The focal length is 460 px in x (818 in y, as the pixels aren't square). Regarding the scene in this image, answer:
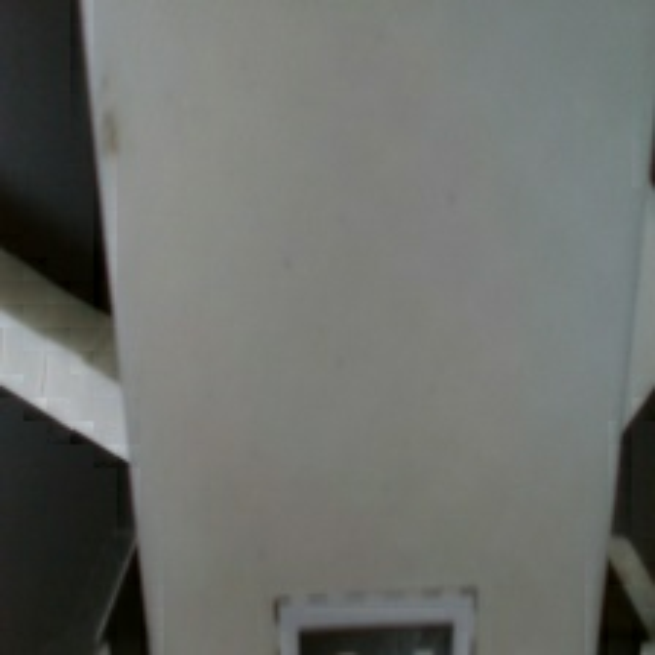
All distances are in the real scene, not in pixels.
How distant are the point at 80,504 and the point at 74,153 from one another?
0.107m

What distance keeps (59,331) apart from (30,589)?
0.113 meters

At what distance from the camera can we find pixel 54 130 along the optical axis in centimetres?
21.3

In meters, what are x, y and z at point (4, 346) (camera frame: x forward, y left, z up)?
(0.198, 0.140, -0.006)

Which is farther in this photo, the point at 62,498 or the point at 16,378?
the point at 62,498

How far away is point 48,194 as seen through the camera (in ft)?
0.715

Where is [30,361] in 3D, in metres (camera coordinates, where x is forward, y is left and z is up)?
(0.198, 0.129, -0.009)

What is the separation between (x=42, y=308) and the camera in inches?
8.18

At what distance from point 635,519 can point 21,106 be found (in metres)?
0.323

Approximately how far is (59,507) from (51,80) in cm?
12.7

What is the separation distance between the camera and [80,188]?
217 mm

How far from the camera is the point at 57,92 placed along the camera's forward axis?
0.210 m

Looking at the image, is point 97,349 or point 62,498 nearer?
point 97,349

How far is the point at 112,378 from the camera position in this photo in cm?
19.8

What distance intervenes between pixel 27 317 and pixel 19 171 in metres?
0.044

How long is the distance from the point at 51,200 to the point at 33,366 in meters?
0.047

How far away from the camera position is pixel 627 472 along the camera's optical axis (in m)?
0.237

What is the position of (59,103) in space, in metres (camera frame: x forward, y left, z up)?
(0.211, 0.124, 0.056)

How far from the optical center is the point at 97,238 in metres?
0.222

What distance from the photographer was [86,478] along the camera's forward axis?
24.7 centimetres
